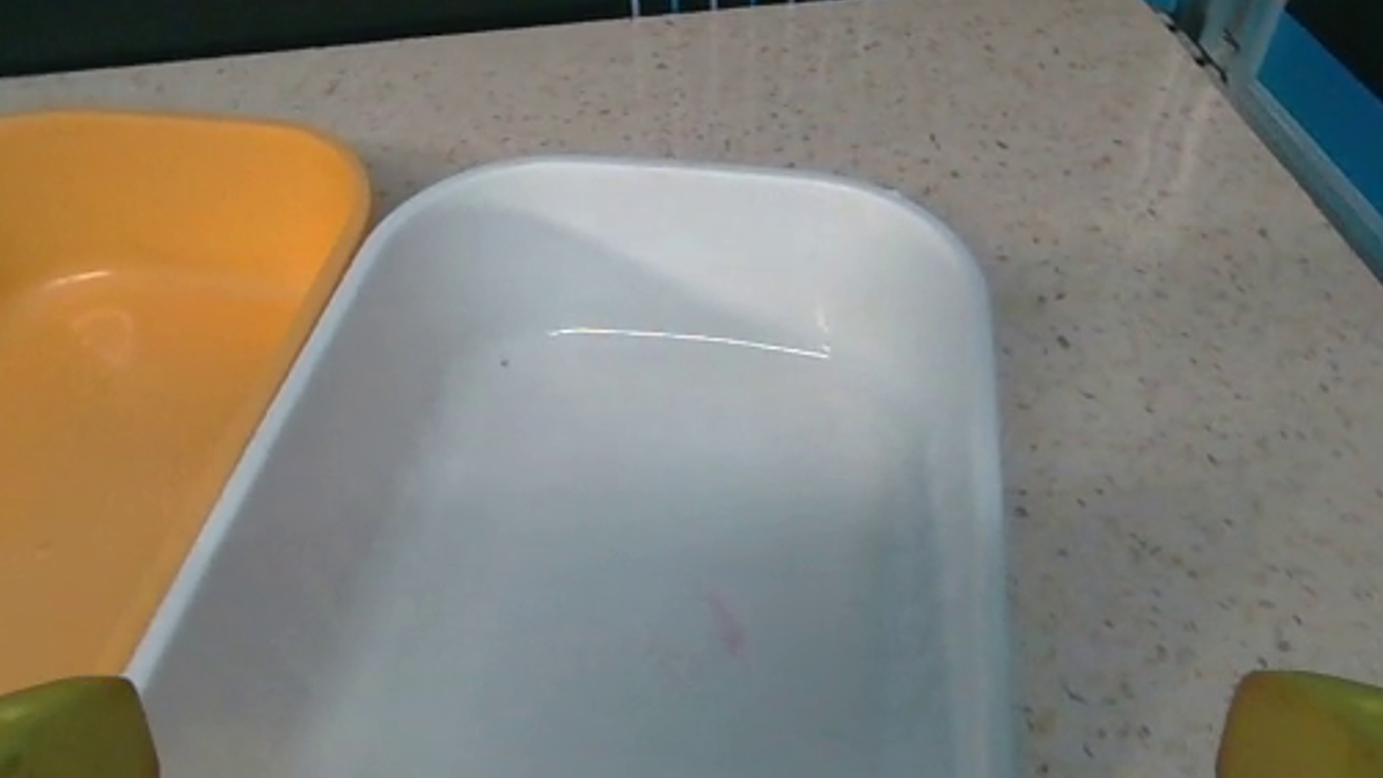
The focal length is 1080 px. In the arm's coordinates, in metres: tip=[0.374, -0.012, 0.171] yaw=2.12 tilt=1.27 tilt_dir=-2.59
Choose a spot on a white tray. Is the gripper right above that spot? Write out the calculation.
White tray: at (573, 652)
Spot straight below the gripper: below the picture
Gap right in the picture ≈ -0.031 m
Gap up in the picture ≈ 0.096 m
Picture right, in the arm's axes = (cos(yaw), sin(yaw)) = (cos(2.12), sin(2.12)) = (-0.522, 0.853)
Picture up, in the arm's axes = (-sin(yaw), cos(yaw)) = (-0.853, -0.522)
Move = gap right * picture right + gap up * picture up = -0.031 * (-0.522, 0.853) + 0.096 * (-0.853, -0.522) = (-0.066, -0.077) m
Target = tip + move = (0.374, -0.012) + (-0.066, -0.077) = (0.308, -0.089) m
Length of the move = sqrt((-0.066)^2 + (-0.077)^2) = 0.101 m
Lined up (within 0.02 m)? 0.101 >= 0.02, so no
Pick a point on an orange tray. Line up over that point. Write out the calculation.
Orange tray: at (48, 314)
Spot straight below the gripper: below the picture
Gap right in the picture ≈ -0.216 m
Gap up in the picture ≈ 0.222 m
Picture right, in the arm's axes = (cos(yaw), sin(yaw)) = (cos(2.12), sin(2.12)) = (-0.522, 0.853)
Picture up, in the arm's axes = (-sin(yaw), cos(yaw)) = (-0.853, -0.522)
Move = gap right * picture right + gap up * picture up = -0.216 * (-0.522, 0.853) + 0.222 * (-0.853, -0.522) = (-0.077, -0.300) m
Target = tip + move = (0.374, -0.012) + (-0.077, -0.300) = (0.297, -0.312) m
Length of the move = sqrt((-0.077)^2 + (-0.300)^2) = 0.310 m
Lined up before the move (within 0.02 m)? 0.310 >= 0.02, so no
